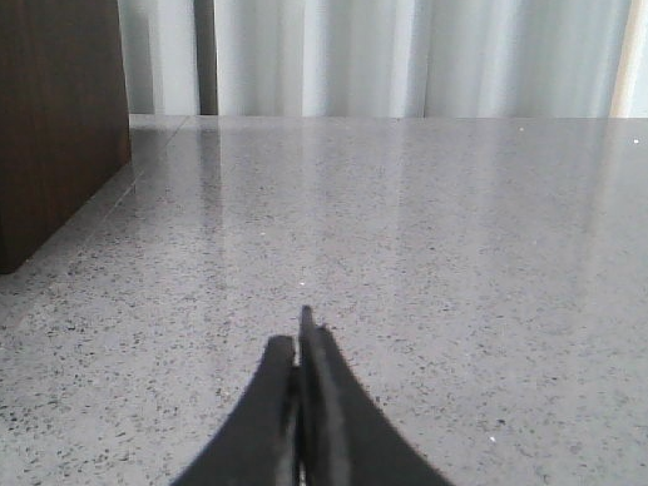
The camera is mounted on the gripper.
<question>What depth would a depth sensor at the camera report for the cabinet located at (33, 88)? Measure in cm. Use a full sentence.</question>
<answer>In this image, the depth of the cabinet located at (33, 88) is roughly 38.2 cm.</answer>
<question>Quick one: the point at (233, 289) or the point at (335, 165), which is farther out from the camera? Use a full sentence.</question>
<answer>Comparing the point at (335, 165) with the point at (233, 289), the object at greater depth is the point at (335, 165).</answer>
<question>Need depth of the point at (563, 62) from the camera. Measure in cm. Use a full sentence.</question>
<answer>From where the picture was taken, the point at (563, 62) is about 78.2 cm away.</answer>
